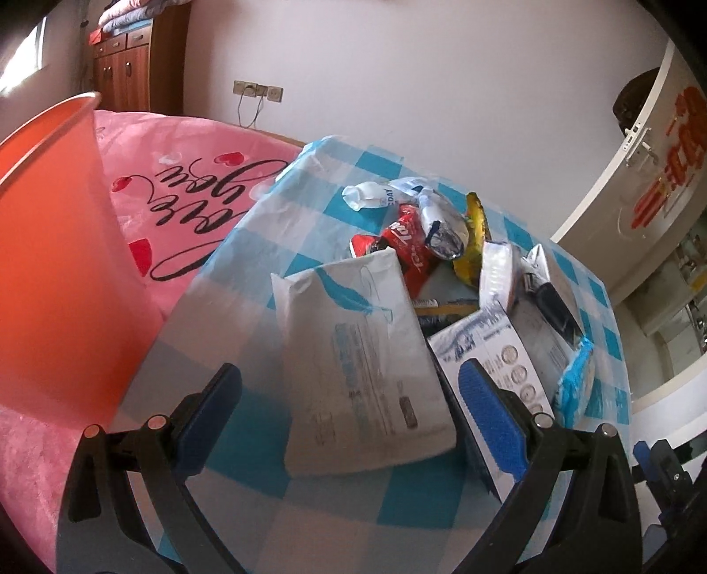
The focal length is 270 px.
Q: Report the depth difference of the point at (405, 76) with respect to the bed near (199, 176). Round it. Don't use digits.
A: Twenty-two inches
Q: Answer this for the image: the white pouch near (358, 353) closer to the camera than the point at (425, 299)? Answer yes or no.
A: Yes
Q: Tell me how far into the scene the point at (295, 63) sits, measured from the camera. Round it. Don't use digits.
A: Forty inches
